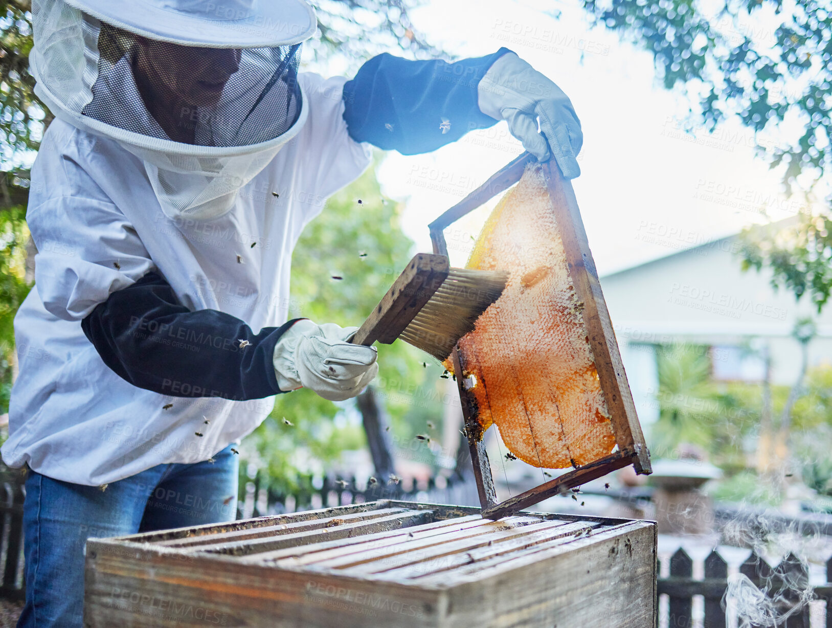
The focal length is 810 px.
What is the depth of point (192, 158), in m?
1.074
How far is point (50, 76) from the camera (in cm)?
107.9
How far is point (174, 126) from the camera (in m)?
1.110
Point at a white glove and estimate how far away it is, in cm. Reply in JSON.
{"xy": [531, 104], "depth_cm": 112.0}
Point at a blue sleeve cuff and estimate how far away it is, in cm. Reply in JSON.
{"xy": [415, 102], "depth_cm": 129.4}
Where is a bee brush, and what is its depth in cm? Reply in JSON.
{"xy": [432, 305], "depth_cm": 102.4}
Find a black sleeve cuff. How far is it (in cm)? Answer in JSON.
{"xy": [182, 345], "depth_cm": 99.9}
